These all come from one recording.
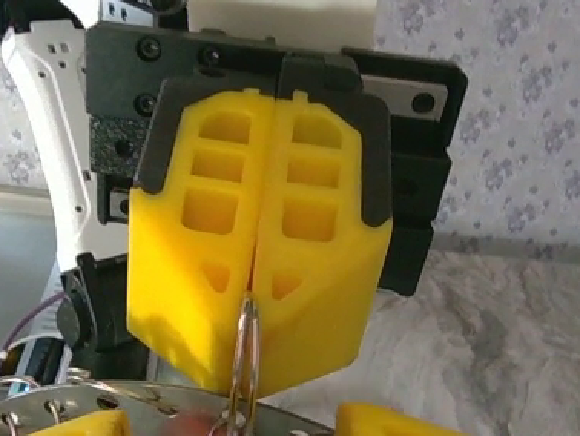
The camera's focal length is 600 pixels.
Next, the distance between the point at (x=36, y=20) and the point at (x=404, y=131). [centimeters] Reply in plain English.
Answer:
The straight-line distance between the point at (x=36, y=20) and the point at (x=404, y=131) is 34.6 centimetres.
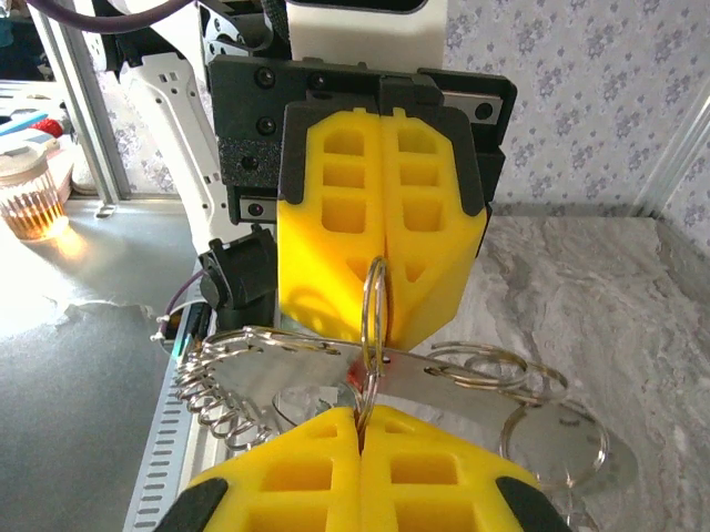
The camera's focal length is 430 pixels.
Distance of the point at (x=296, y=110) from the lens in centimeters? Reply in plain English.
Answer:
From the viewpoint of this photo, the point at (x=296, y=110) is 11.7 centimetres away.
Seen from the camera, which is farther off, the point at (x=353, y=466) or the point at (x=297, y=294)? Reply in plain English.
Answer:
Depth comparison of the point at (x=353, y=466) and the point at (x=297, y=294): the farther is the point at (x=297, y=294).
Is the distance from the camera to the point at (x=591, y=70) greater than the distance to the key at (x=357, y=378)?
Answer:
Yes.
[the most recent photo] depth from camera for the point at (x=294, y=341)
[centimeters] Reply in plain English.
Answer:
The z-distance from the camera to the point at (x=294, y=341) is 10.4 centimetres.
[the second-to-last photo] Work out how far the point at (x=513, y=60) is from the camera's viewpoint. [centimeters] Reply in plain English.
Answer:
The camera sees the point at (x=513, y=60) at a depth of 75.0 centimetres.
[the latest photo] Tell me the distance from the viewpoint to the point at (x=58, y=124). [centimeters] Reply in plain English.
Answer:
The z-distance from the camera to the point at (x=58, y=124) is 86.8 centimetres.
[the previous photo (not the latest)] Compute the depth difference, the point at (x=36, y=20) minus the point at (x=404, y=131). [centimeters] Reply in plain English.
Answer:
The camera's distance to the point at (x=36, y=20) is greater than its distance to the point at (x=404, y=131) by 24.4 centimetres.
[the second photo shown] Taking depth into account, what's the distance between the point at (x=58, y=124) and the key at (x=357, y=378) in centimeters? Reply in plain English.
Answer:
The direct distance between the point at (x=58, y=124) and the key at (x=357, y=378) works out to 102.5 centimetres.
